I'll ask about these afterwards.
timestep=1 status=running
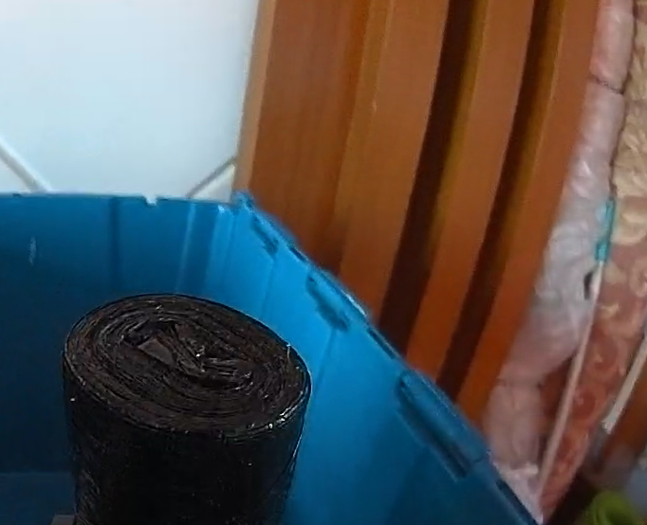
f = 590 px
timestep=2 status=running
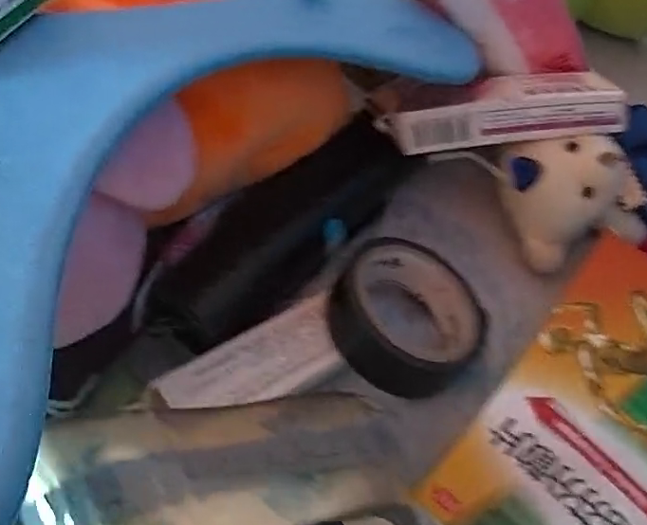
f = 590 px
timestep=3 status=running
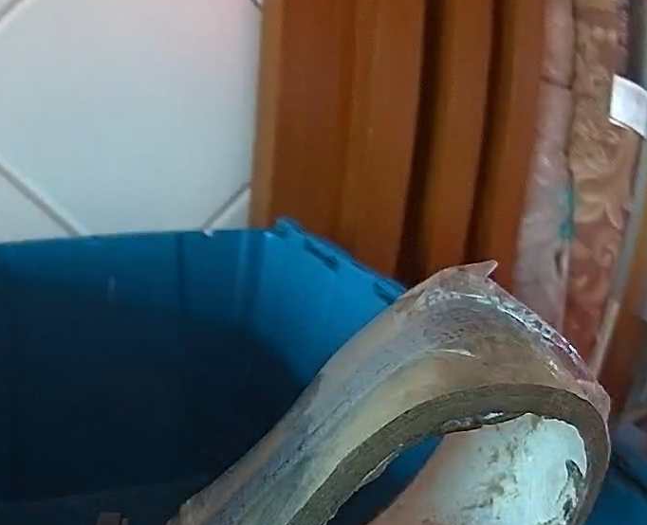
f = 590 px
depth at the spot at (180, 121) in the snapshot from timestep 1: 72.5 centimeters
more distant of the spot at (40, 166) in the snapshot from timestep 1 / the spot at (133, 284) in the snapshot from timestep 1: the spot at (40, 166) in the snapshot from timestep 1
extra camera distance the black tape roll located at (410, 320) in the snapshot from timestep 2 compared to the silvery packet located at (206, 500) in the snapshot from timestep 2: 8.2 centimeters
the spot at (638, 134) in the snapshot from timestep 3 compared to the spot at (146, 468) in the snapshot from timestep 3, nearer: the spot at (146, 468) in the snapshot from timestep 3
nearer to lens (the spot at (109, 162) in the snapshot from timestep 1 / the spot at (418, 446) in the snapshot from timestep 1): the spot at (418, 446) in the snapshot from timestep 1
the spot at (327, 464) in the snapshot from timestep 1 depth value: 30.5 centimeters
